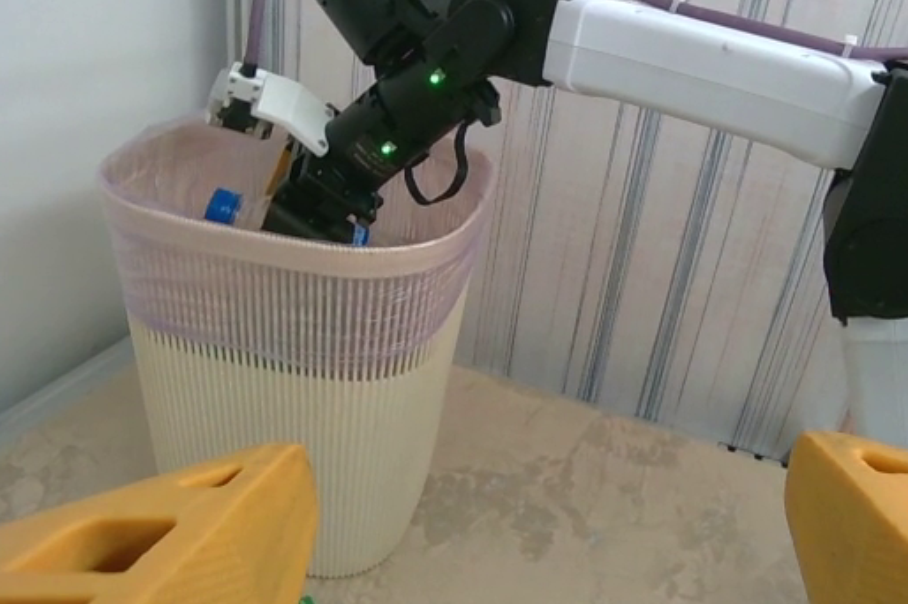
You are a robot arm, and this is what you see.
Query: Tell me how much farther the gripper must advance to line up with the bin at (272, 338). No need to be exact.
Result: 0.27m
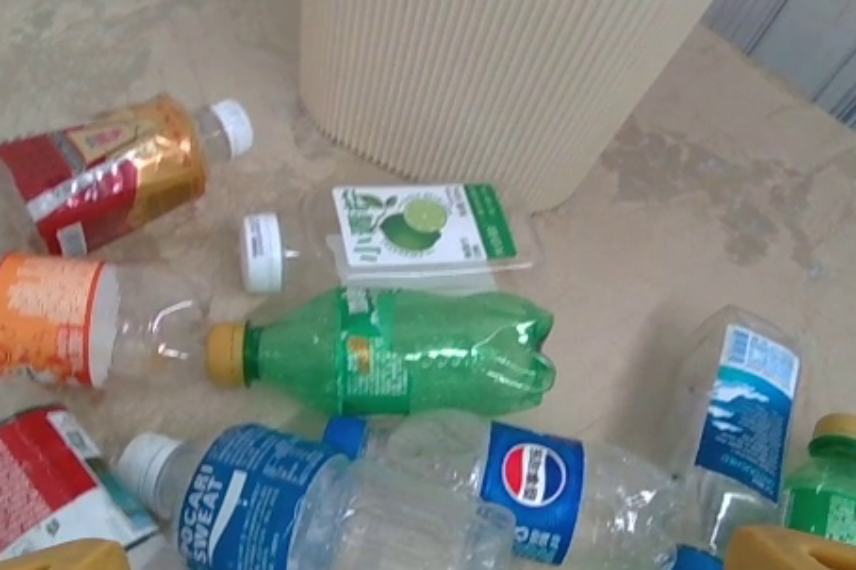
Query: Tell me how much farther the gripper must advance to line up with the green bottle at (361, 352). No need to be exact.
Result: 0.22m
